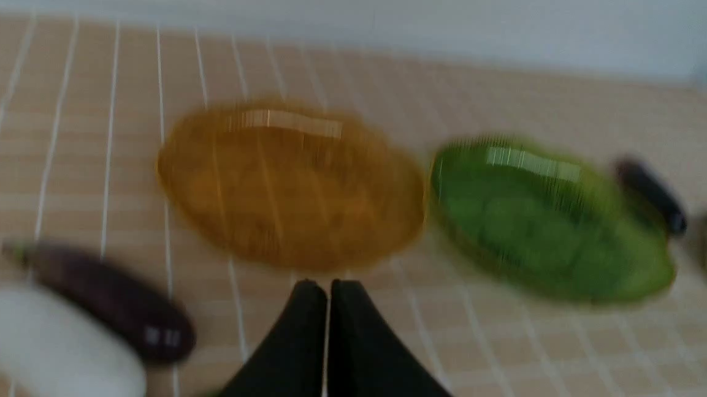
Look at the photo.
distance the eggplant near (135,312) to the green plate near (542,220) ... 31 cm
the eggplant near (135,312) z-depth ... 28 cm
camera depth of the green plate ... 43 cm
